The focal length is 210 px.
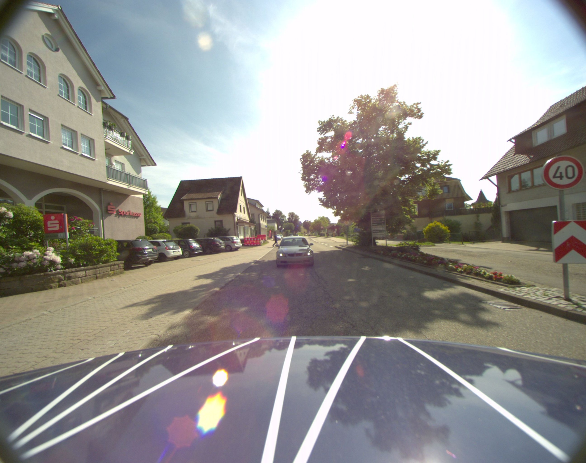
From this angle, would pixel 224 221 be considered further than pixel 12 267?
Yes

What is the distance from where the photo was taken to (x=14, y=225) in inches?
285

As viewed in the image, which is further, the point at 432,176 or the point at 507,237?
the point at 507,237

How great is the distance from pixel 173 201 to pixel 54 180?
707 inches

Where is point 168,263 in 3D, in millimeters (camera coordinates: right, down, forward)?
(-8582, 1994, 14074)

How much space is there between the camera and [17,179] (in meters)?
10.3

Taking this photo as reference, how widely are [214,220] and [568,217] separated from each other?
1241 inches

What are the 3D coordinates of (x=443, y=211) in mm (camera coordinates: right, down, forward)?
(24791, -3736, 34237)

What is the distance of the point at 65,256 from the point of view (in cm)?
742

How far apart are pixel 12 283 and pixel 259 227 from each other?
38.4 m

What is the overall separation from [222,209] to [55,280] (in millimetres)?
22115

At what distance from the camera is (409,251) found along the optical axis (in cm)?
1060

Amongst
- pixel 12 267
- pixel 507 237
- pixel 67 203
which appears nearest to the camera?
pixel 12 267

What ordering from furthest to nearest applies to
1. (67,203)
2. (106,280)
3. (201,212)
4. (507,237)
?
(201,212) → (507,237) → (67,203) → (106,280)

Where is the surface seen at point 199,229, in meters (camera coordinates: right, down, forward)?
(-10.97, -0.47, 23.82)

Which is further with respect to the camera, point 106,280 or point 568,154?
point 568,154

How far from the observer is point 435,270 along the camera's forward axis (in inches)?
286

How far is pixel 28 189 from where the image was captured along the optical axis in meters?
10.7

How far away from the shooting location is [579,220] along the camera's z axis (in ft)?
39.1

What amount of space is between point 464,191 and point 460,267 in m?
39.3

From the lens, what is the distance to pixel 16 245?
22.8 ft

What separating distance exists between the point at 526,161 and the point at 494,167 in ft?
12.4

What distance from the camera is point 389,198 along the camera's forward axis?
46.4ft
